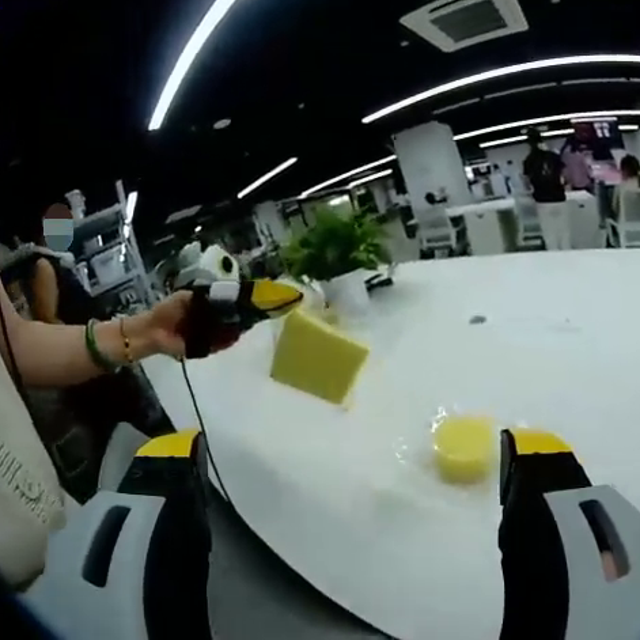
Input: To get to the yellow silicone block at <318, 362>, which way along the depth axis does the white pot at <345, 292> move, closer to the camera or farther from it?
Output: Closer.
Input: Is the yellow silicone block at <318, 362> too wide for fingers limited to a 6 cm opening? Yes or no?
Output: Yes.
